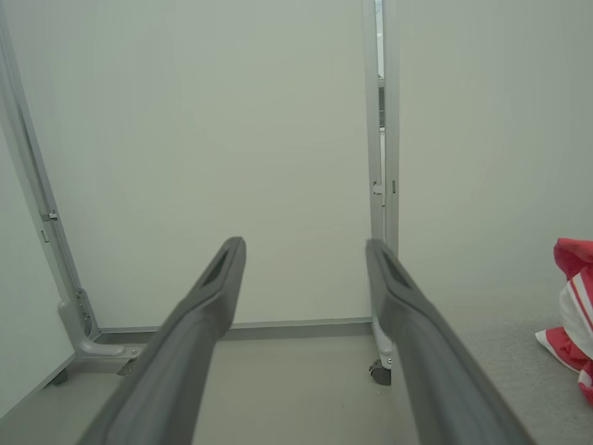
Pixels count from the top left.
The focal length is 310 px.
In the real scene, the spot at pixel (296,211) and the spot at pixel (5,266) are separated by 73.9 centimetres, point to point.
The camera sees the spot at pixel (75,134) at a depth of 83.6 centimetres.
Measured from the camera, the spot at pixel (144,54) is 76.7 centimetres away.
